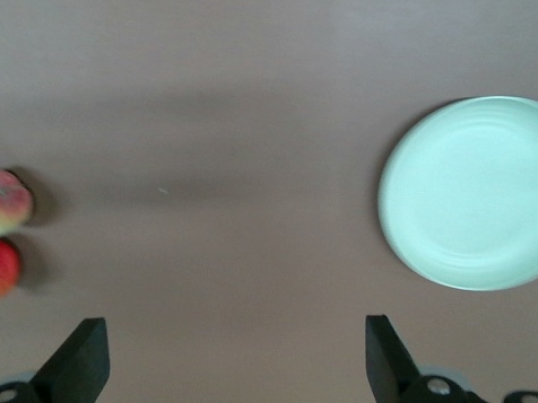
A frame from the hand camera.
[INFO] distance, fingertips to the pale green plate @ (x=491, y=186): 42.7 centimeters
